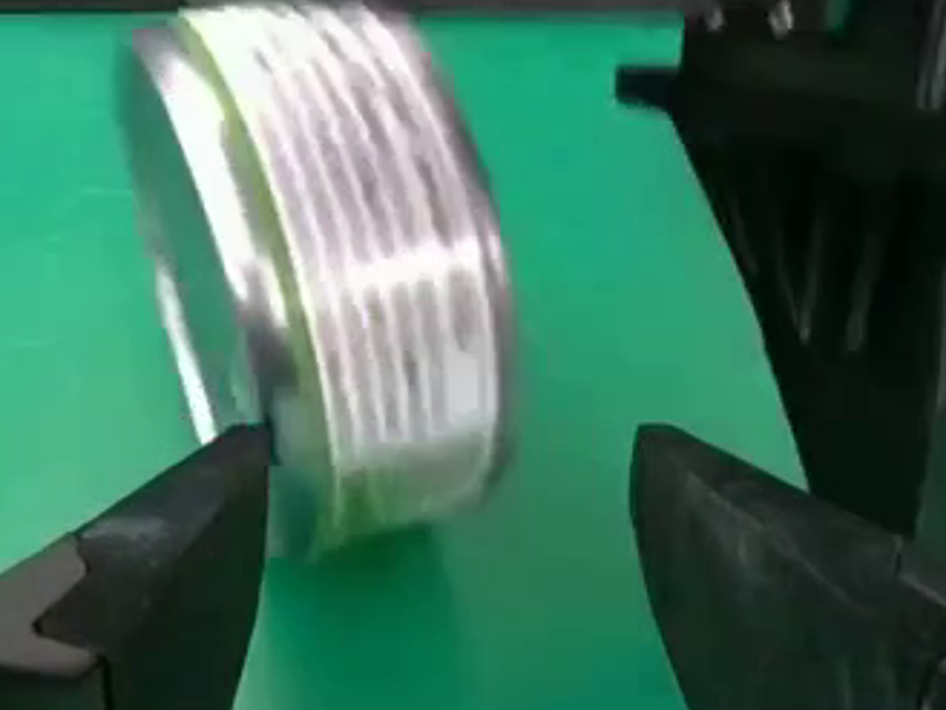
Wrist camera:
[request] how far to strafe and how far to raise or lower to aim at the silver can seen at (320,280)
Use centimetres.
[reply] 1.6 left, then 1.9 up
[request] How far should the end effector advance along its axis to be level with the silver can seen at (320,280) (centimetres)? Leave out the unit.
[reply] 1.0
